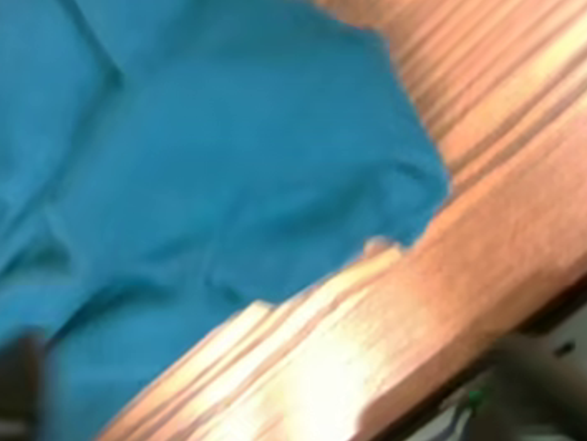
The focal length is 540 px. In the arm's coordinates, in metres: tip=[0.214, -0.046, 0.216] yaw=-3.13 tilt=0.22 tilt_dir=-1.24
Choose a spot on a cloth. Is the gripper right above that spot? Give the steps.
Cloth: pixel (97, 141)
Spot straight below the gripper: (307, 138)
Offset right in the image ≈ -0.122 m
Offset up in the image ≈ -0.006 m
Image right, in the arm's axes = (cos(yaw), sin(yaw)) = (cos(-3.13), sin(-3.13)) = (-1.000, -0.012)
Image up, in the arm's axes = (-sin(yaw), cos(yaw)) = (0.012, -1.000)
Move = offset right · image right + offset up · image up = -0.122 · (-1.000, -0.012) + (-0.006) · (0.012, -1.000) = (0.122, 0.007) m
New position = tip + move = (0.214, -0.046) + (0.122, 0.007) = (0.336, -0.039) m
Length of the move = √(0.122² + 0.007²) = 0.122 m
Lined up (within 0.02 m)? 0.122 ≥ 0.02, so no
